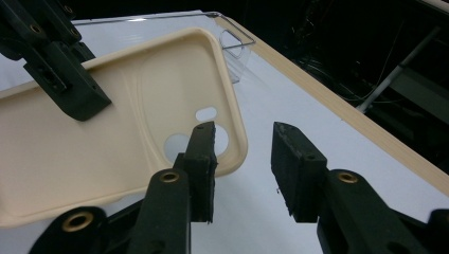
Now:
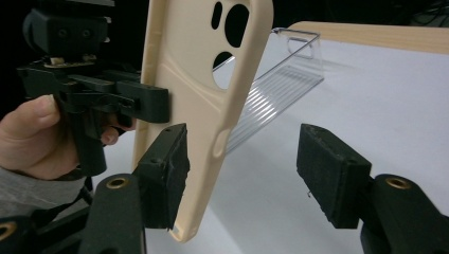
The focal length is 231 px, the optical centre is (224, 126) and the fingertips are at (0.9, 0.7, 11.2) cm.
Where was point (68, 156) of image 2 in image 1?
out of view
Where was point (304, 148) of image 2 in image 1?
[275, 146]
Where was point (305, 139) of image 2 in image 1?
[275, 137]
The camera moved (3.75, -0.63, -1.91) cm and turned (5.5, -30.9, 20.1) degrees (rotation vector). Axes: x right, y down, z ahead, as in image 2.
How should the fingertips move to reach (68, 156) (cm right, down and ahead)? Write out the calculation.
Match in image 1: out of view, so can't triangulate
Depth by eye ≈ 23.2 cm
Right of the camera = (x - centre x) · depth / focal length = (68 - 224) · 23.2 / 231 = -15.7 cm
Down from the camera = (y - centre y) · depth / focal length = (156 - 126) · 23.2 / 231 = 3.0 cm
From the fingertips = (right, down, depth) - fingertips = (-15.7, 3.0, 23.2) - (0.9, 0.7, 11.2) = (-16.6, 2.3, 12.0) cm
Would the fingertips close on that exact spot? no
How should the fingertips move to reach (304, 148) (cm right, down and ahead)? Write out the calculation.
Match in image 1: (275, 146)
Lens distortion: small
Corrected for the turn = (275, 146) rotated by (-5.5, 30.9, -20.1) degrees = (451, 126)
Shift in x = 451 - 304 = 147 px
Pixels from centre = 451 - 224 = 227 px
Depth = (focal length · move right - pixels from centre · move ahead) / shift = (231 · 3.75 - 227 · (-1.91)) / 147 = (866.25 - (-433.57)) / 147 = 1299.82 / 147 = 8.8 cm
Right of the camera = (x - centre x) · depth / focal length = (304 - 224) · 8.8 / 231 = 3.0 cm
Down from the camera = (y - centre y) · depth / focal length = (148 - 126) · 8.8 / 231 = 0.8 cm
From the fingertips = (right, down, depth) - fingertips = (3.0, 0.8, 8.8) - (0.9, 0.7, 11.2) = (2.1, 0.1, -2.4) cm
Would the fingertips close on that exact spot? maybe
